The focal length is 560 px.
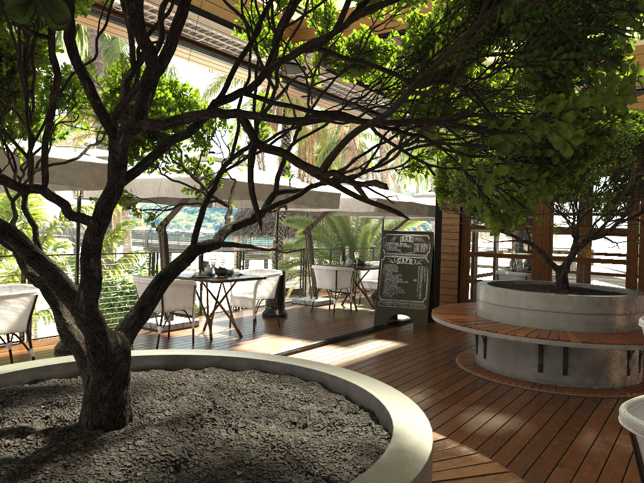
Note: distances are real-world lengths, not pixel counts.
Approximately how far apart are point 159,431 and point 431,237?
23.1 ft

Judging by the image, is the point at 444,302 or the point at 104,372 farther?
the point at 444,302

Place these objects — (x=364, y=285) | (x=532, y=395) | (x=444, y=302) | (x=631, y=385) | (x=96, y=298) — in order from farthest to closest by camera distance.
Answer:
1. (x=364, y=285)
2. (x=444, y=302)
3. (x=631, y=385)
4. (x=532, y=395)
5. (x=96, y=298)

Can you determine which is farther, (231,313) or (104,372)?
(231,313)

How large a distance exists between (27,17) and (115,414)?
127 cm

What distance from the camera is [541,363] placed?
5.15 m

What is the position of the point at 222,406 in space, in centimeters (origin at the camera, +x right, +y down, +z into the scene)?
(-29, 52, 165)

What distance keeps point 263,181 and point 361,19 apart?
86.7 inches

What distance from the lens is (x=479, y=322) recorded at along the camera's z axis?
5410mm

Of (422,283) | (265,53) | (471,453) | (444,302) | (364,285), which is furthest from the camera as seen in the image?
(364,285)

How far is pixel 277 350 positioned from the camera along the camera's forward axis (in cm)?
628

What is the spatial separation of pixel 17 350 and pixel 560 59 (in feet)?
20.1

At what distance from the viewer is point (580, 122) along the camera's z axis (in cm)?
132

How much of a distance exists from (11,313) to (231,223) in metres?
3.70

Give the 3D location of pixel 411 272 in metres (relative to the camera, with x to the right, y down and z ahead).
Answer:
(1.30, 0.61, 8.12)

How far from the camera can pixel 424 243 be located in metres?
8.17

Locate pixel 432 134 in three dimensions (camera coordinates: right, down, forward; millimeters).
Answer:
(430, -373, 2171)

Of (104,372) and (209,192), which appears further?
(209,192)

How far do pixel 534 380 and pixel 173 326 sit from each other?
443 centimetres

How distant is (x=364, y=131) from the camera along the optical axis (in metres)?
49.3

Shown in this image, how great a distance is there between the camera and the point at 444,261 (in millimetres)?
9411

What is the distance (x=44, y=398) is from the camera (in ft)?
5.63

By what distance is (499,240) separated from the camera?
9031mm
